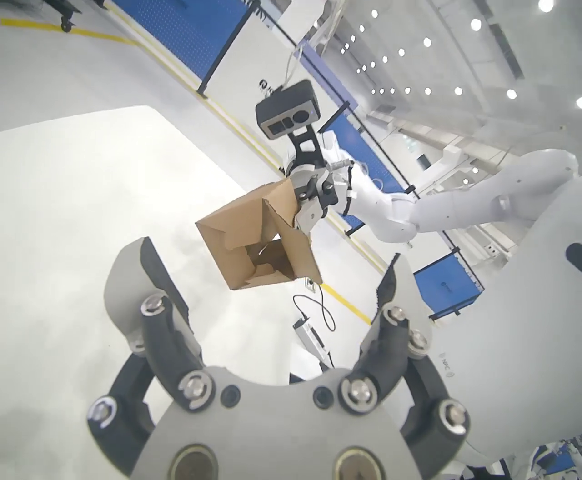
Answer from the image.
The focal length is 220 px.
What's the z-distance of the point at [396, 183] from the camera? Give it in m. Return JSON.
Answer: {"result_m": 3.023}
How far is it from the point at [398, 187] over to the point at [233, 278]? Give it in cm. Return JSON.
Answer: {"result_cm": 343.1}
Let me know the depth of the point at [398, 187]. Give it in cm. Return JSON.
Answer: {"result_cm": 305.0}
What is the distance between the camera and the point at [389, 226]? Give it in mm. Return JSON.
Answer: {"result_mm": 468}
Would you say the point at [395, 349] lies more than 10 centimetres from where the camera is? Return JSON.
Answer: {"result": false}
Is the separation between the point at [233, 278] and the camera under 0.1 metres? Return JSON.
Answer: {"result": false}
